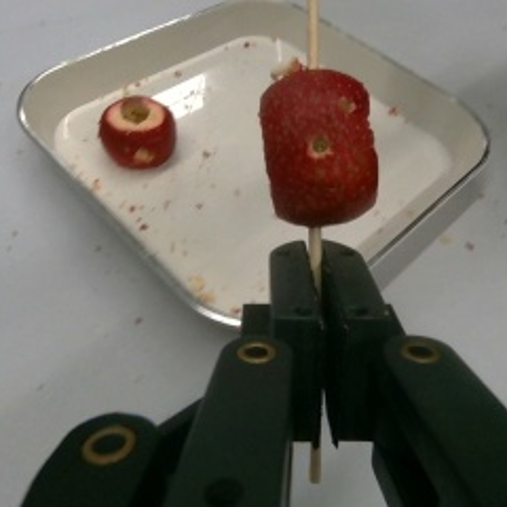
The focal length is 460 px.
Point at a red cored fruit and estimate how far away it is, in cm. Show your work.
Location: (138, 125)
Opposite edges: (100, 132), (174, 132)
Span in pixels = 174 - 100 = 74 px
True span: about 2.7 cm
Depth = focal length * true span / span in pixels = 460 * 2.7 / 74 = 16.8 cm
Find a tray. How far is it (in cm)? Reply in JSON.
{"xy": [186, 208], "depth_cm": 17.3}
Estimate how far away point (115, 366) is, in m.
0.14
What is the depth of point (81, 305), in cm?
15.0
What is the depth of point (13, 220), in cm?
16.6
